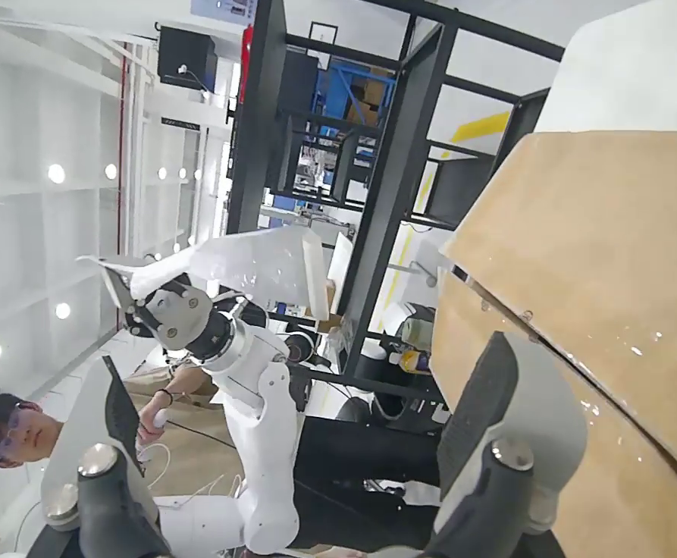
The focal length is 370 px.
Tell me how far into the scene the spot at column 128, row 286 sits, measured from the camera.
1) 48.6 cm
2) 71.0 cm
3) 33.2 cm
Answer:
3
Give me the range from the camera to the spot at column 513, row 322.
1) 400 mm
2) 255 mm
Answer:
2
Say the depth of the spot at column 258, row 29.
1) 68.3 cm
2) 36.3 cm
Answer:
1
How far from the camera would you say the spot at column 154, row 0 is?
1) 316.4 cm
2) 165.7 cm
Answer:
1
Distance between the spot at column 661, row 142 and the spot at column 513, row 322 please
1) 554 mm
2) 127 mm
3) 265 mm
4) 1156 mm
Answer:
2
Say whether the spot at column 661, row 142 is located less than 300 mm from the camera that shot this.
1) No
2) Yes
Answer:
2
